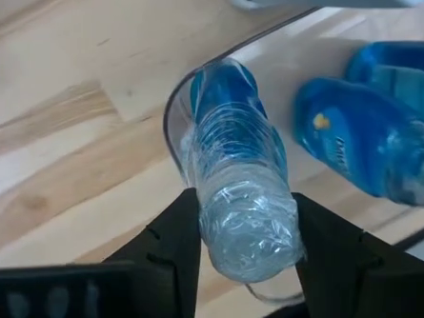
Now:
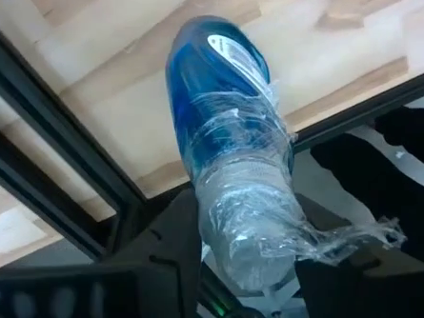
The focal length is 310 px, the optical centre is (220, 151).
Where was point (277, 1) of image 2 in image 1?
out of view
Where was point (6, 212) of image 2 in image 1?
out of view
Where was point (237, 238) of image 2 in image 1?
moved
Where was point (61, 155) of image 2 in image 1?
out of view
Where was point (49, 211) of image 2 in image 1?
out of view
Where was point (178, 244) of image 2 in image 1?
on the gripper
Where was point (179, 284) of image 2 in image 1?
on the gripper
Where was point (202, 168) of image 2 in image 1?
moved
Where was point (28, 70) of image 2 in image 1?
out of view
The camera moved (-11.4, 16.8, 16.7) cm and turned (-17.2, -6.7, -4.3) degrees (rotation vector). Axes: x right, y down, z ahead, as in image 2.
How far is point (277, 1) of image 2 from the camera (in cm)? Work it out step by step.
Match in image 1: out of view, so can't triangulate
Depth ≈ 20.6 cm
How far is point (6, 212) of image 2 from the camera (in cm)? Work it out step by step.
Match in image 1: out of view, so can't triangulate
Depth ≈ 28.3 cm
